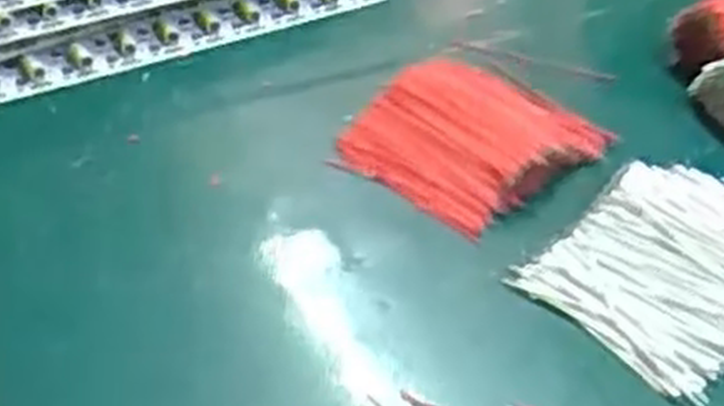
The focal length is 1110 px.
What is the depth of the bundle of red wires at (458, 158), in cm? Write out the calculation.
Edges: (336, 151), (612, 140)
Physical size ≈ 12.3 cm
Size in pixels = √((612 − 336)² + (151 − 140)²) = 276 px
Depth = focal length × physical size / size in pixels = 1110 × 12.3 / 276 = 49.5 cm
